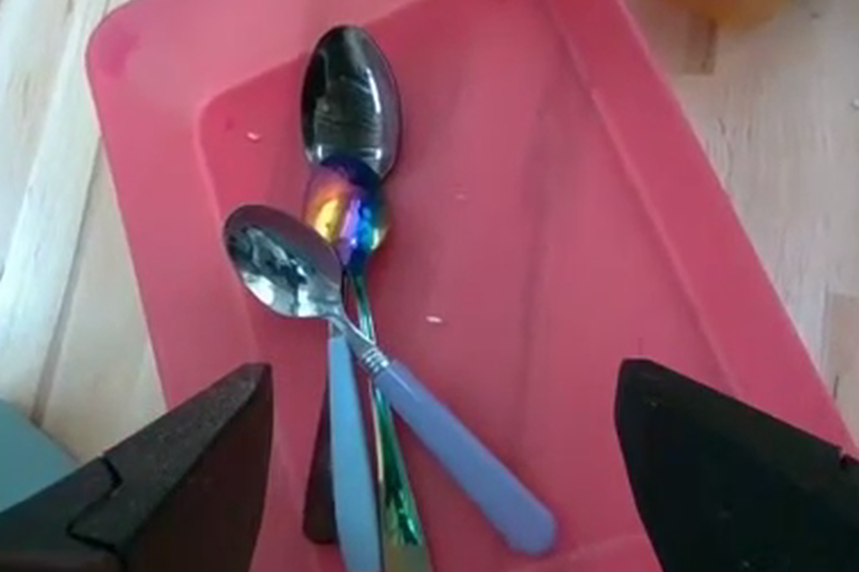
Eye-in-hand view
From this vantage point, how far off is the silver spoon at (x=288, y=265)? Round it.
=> Roughly 0.28 metres from the viewpoint.
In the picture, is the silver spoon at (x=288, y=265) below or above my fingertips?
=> In the picture, the silver spoon at (x=288, y=265) is above the fingertips.
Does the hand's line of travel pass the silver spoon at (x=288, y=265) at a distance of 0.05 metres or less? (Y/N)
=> N.
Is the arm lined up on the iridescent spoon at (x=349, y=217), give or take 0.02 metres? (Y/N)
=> N.
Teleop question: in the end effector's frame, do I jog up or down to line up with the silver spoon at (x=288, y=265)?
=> Move the gripper down.
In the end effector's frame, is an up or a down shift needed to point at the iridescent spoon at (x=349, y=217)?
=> Move down.
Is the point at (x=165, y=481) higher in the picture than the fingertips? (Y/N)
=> N.
